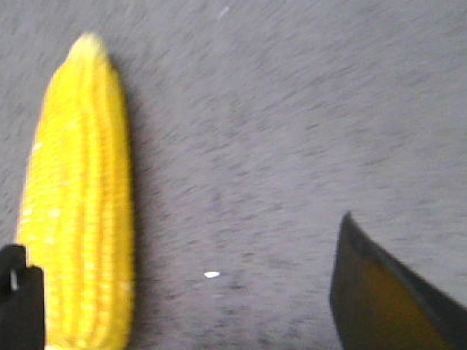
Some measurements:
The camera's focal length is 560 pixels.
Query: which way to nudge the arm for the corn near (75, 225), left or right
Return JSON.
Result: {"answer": "left"}
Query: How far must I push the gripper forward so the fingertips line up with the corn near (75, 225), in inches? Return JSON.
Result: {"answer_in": 4.3}
